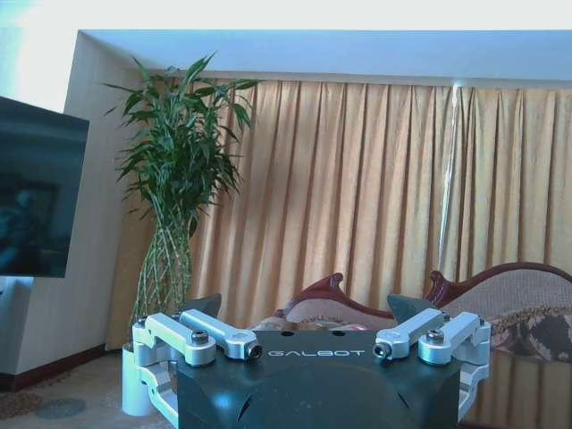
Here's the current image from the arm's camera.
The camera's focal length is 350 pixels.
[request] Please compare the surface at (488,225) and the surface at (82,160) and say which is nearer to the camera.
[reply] The nearer to the camera, of the surface at (488,225) and the surface at (82,160), is the surface at (82,160).
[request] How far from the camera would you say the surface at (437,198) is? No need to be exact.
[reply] The surface at (437,198) appears at a camera distance of 254 centimetres.
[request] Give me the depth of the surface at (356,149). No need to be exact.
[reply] The camera sees the surface at (356,149) at a depth of 267 centimetres.
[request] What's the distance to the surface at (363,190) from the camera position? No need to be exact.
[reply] From the lens, the surface at (363,190) is about 263 centimetres away.
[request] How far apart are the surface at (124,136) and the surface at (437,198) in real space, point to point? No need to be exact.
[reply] Taking depth into account, the surface at (124,136) and the surface at (437,198) are 244 centimetres apart.
